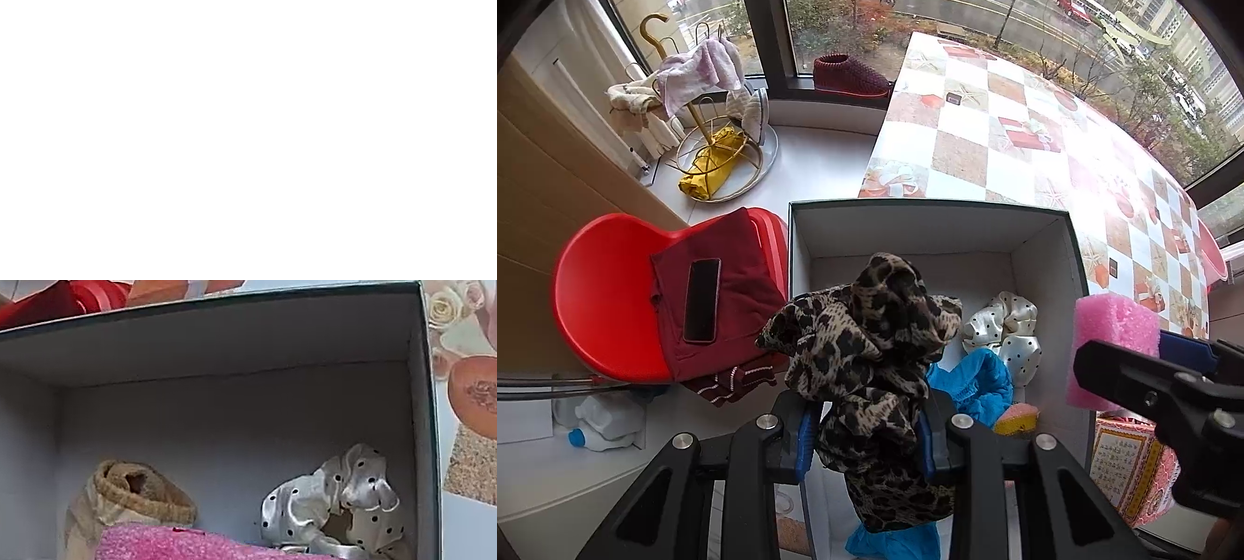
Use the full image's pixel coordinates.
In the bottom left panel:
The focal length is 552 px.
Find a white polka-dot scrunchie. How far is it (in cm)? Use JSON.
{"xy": [339, 502], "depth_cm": 23.5}
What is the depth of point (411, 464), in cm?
26.1
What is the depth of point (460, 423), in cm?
25.9
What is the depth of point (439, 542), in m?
0.164
